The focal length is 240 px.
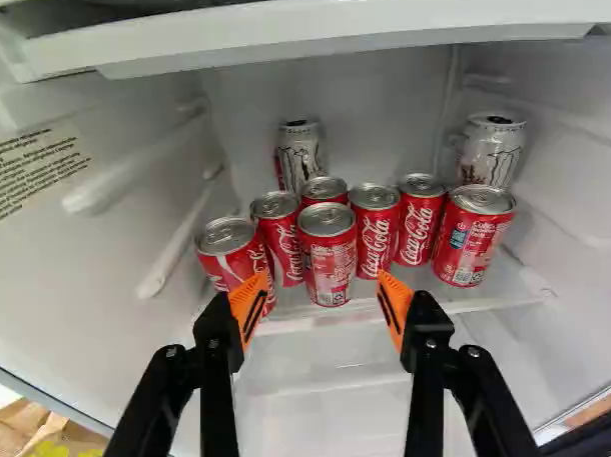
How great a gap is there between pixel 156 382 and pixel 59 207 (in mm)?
120

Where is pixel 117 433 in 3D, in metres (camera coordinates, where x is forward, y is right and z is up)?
(0.083, -0.066, -0.072)

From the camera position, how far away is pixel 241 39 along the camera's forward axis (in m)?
0.120

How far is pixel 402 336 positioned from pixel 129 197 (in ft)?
0.740

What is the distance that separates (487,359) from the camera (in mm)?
102

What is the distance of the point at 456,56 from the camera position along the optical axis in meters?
0.339

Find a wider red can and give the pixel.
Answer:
(474,238)

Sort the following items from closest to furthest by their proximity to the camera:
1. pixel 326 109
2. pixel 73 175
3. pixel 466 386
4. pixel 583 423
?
pixel 466 386 < pixel 73 175 < pixel 583 423 < pixel 326 109

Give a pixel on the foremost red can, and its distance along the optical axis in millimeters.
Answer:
(330, 260), 216 millimeters

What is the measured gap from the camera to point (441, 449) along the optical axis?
0.238 feet

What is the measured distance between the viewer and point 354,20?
115mm

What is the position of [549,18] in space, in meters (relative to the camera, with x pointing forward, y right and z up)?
(0.110, 0.124, 0.108)

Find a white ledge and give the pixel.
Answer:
[330,25]

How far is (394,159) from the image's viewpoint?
42.8 centimetres

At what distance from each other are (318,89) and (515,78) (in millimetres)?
250

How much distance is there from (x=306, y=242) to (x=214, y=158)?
0.239 m

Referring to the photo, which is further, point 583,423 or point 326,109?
point 326,109

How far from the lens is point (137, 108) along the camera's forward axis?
0.722 feet

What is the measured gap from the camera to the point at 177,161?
0.275 metres

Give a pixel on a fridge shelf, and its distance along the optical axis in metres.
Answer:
(461, 301), 0.242 metres

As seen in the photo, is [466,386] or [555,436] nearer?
[466,386]
